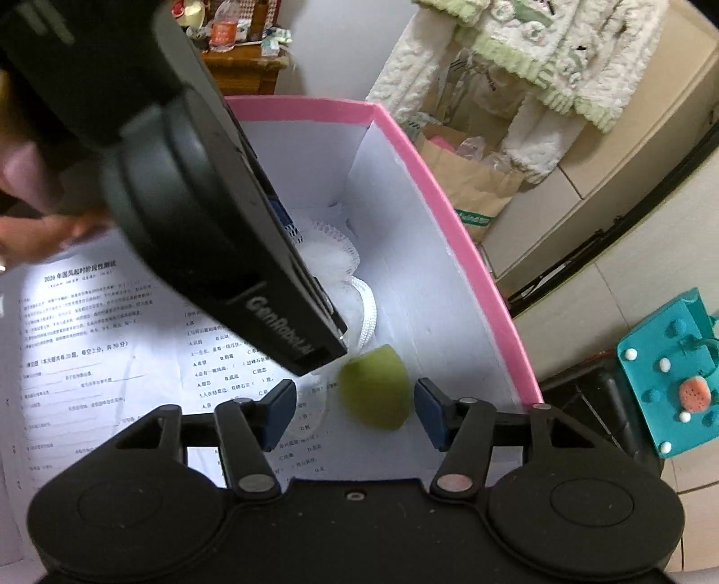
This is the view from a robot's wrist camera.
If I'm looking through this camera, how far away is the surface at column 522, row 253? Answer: Its depth is about 97.5 centimetres.
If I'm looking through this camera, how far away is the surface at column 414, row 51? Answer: Its depth is about 50.7 centimetres.
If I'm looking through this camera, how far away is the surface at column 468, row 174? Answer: Its depth is about 76.0 centimetres.
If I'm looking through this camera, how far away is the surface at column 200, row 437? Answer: Its depth is about 8.6 centimetres.
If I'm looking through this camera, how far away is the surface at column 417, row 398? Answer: Its depth is about 13.9 centimetres.
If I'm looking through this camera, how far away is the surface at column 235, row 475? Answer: Its depth is about 6.1 centimetres.
